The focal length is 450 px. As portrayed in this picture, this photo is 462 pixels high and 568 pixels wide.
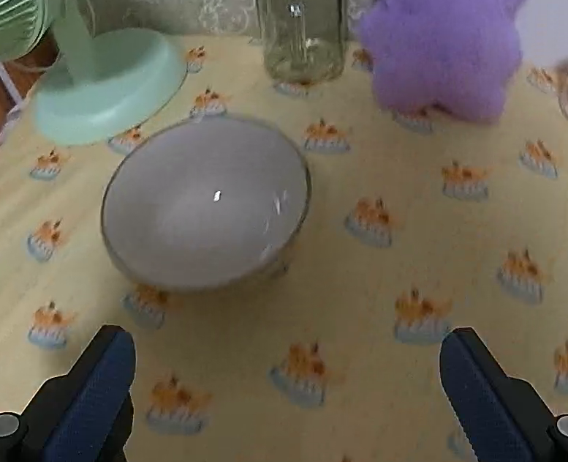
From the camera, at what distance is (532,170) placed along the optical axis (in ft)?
1.067

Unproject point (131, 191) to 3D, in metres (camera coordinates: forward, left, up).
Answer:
(0.273, 0.096, 0.024)

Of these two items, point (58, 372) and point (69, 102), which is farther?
point (69, 102)

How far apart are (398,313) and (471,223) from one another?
0.090 metres

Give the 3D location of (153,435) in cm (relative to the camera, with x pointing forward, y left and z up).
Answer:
(24.5, 7.9, -12.4)

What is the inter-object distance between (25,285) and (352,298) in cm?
24.5

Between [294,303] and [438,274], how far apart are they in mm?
98

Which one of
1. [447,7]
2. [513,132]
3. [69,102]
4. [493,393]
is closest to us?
[493,393]

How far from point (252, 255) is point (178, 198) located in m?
0.068

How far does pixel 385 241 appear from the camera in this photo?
304 millimetres

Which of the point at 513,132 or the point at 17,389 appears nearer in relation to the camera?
the point at 17,389

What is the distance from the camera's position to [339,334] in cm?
27.3

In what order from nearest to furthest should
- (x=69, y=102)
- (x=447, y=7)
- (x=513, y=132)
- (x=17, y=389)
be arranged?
(x=17, y=389) < (x=447, y=7) < (x=513, y=132) < (x=69, y=102)

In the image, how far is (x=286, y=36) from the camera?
346 mm

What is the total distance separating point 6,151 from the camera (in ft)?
1.270

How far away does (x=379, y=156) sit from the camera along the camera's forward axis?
344 millimetres

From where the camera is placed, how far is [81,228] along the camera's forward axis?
13.04 inches

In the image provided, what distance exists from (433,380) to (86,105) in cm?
36.9

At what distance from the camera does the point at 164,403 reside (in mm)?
256

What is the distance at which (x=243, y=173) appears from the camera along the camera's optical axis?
0.291 metres

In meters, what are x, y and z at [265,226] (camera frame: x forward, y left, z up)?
(0.282, 0.011, 0.003)

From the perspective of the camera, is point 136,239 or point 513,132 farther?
point 513,132

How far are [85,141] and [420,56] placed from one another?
0.978ft
